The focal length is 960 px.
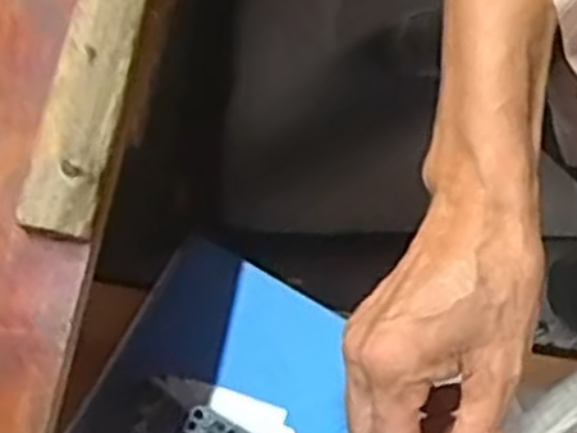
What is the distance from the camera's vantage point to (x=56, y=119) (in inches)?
17.93

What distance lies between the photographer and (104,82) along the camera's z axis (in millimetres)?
465

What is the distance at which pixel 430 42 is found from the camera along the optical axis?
1.361m

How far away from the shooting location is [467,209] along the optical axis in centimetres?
41.0

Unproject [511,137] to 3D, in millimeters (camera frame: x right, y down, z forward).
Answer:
(95, -33, 405)

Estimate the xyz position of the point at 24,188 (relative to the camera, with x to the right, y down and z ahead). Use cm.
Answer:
(-12.1, -1.3, 45.4)

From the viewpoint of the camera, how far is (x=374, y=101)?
1430 mm

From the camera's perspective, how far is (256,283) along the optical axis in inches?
25.69

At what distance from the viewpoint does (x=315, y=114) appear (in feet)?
4.689

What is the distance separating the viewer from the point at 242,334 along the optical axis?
649 mm

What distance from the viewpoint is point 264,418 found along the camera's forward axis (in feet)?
2.082
